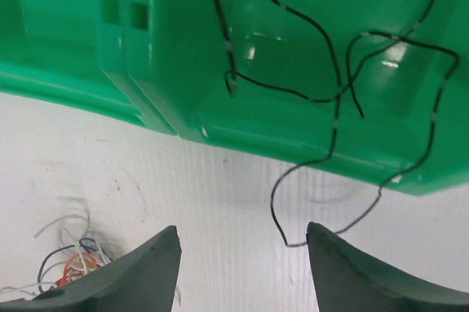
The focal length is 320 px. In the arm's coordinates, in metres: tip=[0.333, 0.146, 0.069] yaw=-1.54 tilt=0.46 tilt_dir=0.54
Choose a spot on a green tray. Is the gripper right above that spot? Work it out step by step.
Green tray: at (139, 59)
Going straight down, the gripper lands at: (266, 181)
Offset right in the picture ≈ -0.025 m
Offset up in the picture ≈ 0.077 m
Picture right, in the arm's axes = (cos(yaw), sin(yaw)) = (cos(-1.54), sin(-1.54)) = (0.031, -1.000)
Picture up, in the arm's axes = (-sin(yaw), cos(yaw)) = (1.000, 0.031)
Move = offset right × picture right + offset up × picture up = -0.025 × (0.031, -1.000) + 0.077 × (1.000, 0.031) = (0.076, 0.027) m
Goal = tip + move = (0.333, 0.146) + (0.076, 0.027) = (0.409, 0.173) m
Length of the move = √(0.076² + 0.027²) = 0.081 m
Lined up (within 0.02 m)? 0.081 ≥ 0.02, so no
